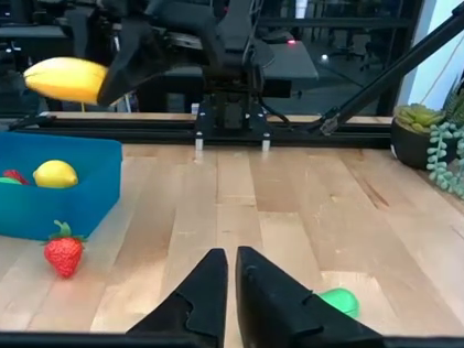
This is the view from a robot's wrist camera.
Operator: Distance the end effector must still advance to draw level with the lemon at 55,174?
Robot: 0.292 m
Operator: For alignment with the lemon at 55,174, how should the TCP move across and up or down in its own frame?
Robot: 0.174 m to the left; 0.053 m down
